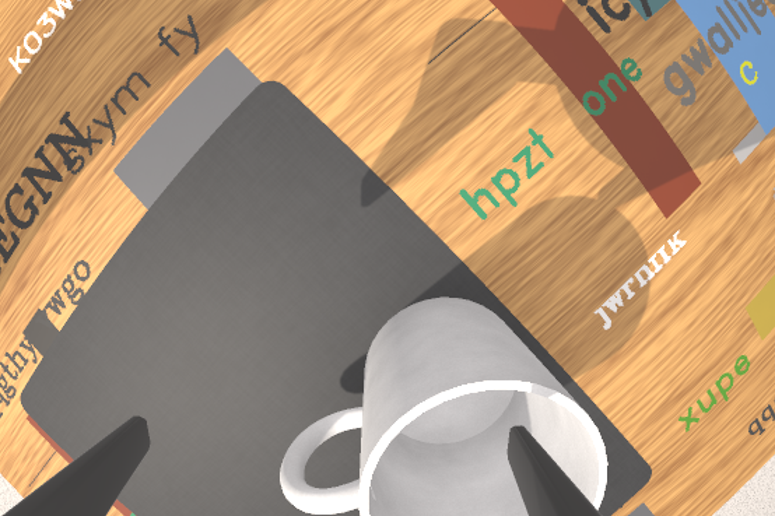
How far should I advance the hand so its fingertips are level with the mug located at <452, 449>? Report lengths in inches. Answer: 4.7 inches or so.
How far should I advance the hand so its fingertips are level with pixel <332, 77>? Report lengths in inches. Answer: 5.4 inches or so.
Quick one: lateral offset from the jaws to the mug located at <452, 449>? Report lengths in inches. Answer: Roughly 2.1 inches to the right.
